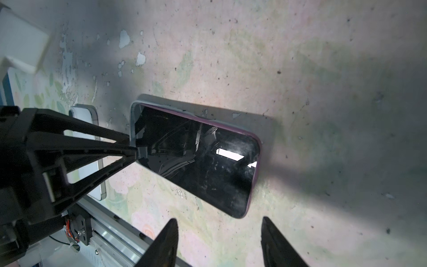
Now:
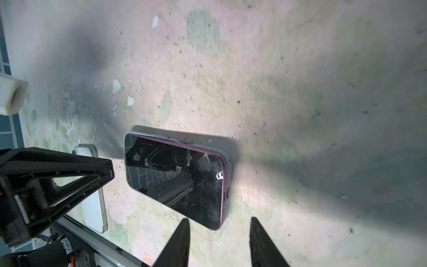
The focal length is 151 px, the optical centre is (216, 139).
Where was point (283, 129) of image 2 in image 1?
[330, 110]
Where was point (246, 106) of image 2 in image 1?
[287, 78]
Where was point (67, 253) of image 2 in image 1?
[62, 215]
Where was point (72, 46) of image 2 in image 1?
out of view
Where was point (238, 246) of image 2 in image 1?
[250, 231]
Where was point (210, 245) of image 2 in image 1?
[218, 226]
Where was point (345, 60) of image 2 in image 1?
out of view
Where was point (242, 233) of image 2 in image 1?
[257, 219]
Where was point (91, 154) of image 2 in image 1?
[90, 117]
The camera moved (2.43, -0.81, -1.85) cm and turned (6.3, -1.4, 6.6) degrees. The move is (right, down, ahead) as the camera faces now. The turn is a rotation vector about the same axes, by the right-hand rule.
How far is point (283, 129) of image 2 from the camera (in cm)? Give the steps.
In image 1: (330, 110)
Lens distortion: small
Without the rotation = (330, 110) rotated by (-6.3, 1.4, -6.6) degrees = (330, 113)
Disparity in x = 330 - 283 = 47 px
Pixels from centre = 330 - 216 = 114 px
Depth = (focal length * move right - pixels from centre * move ahead) / disparity = (151 * 2.43 - 114 * (-1.85)) / 47 = (366.93 - (-210.9)) / 47 = 577.83 / 47 = 12.3 cm
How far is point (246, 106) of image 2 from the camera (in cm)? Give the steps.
In image 1: (287, 78)
Lens distortion: small
Without the rotation = (287, 78) rotated by (-6.3, 1.4, -6.6) degrees = (282, 88)
Disparity in x = 282 - 246 = 36 px
Pixels from centre = 282 - 216 = 66 px
Depth = (focal length * move right - pixels from centre * move ahead) / disparity = (151 * 2.43 - 66 * (-1.85)) / 36 = (366.93 - (-122.1)) / 36 = 489.03 / 36 = 13.6 cm
